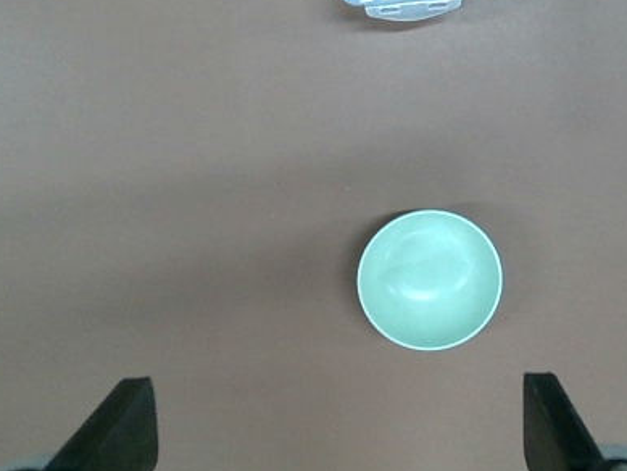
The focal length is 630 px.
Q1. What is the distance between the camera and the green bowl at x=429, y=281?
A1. About 0.624 m

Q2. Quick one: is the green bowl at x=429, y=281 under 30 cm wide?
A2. Yes

